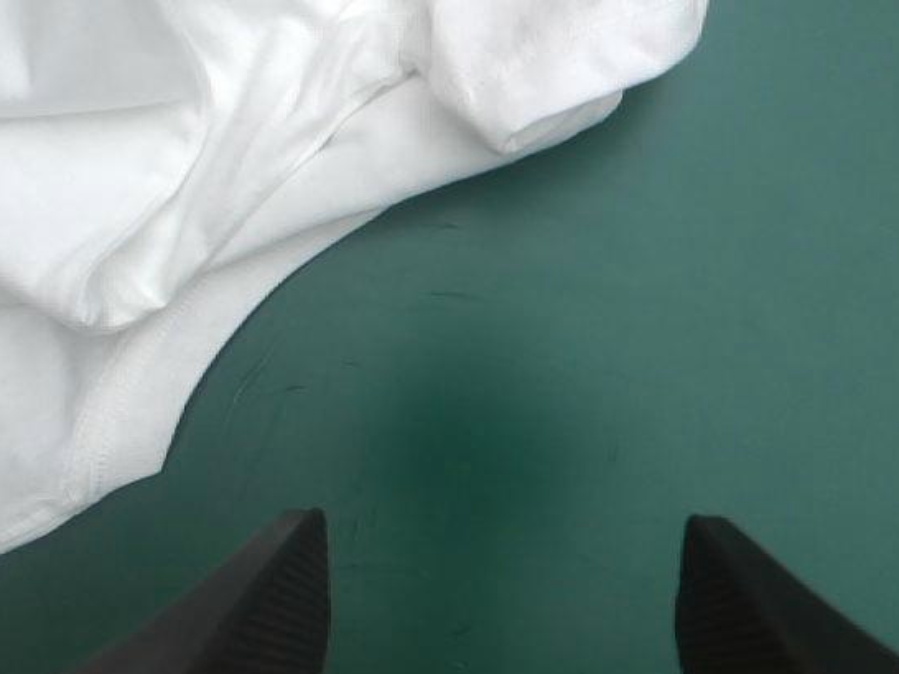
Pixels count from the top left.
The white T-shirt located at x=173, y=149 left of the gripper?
yes
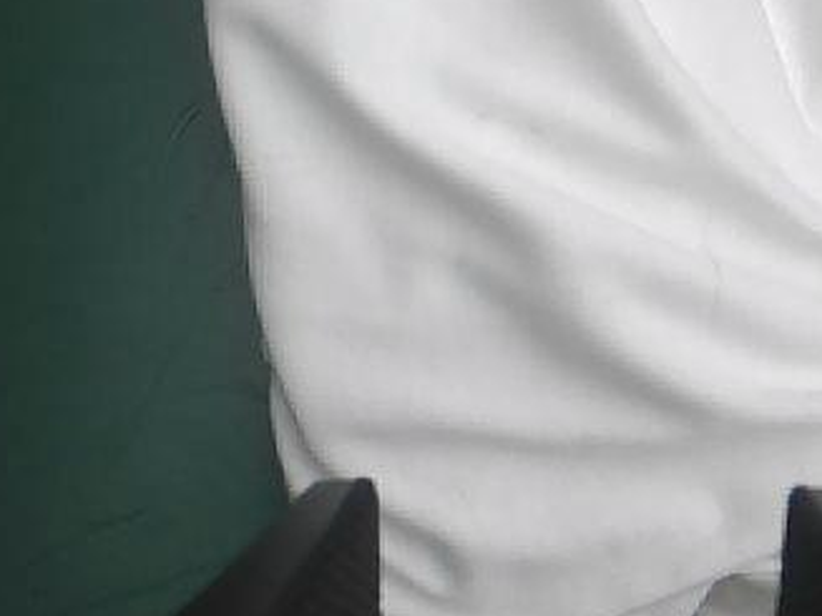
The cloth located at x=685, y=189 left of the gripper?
no
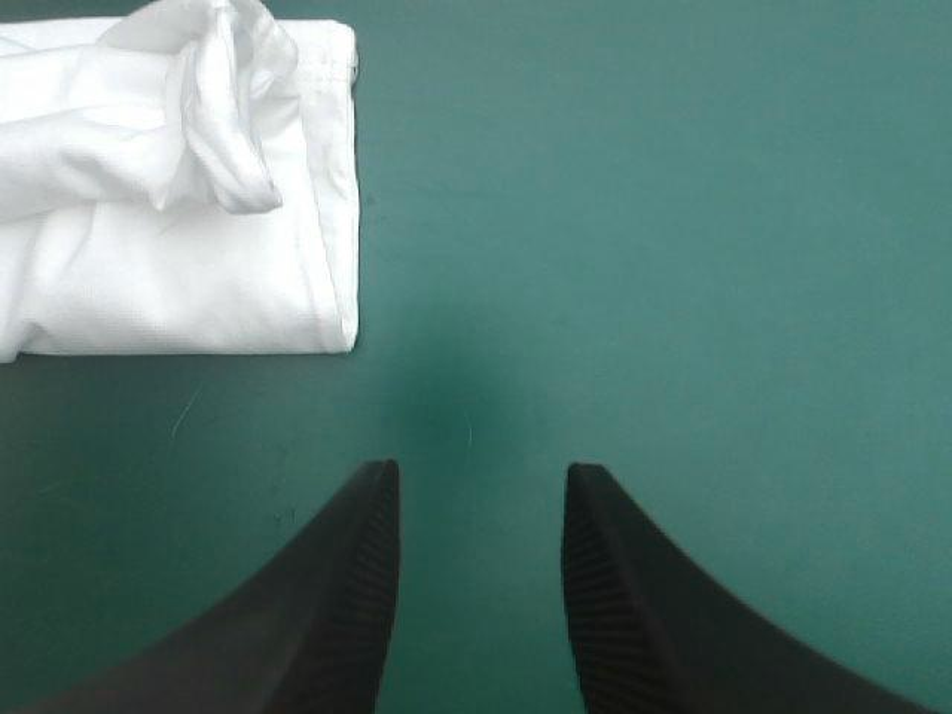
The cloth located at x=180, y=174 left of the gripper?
yes
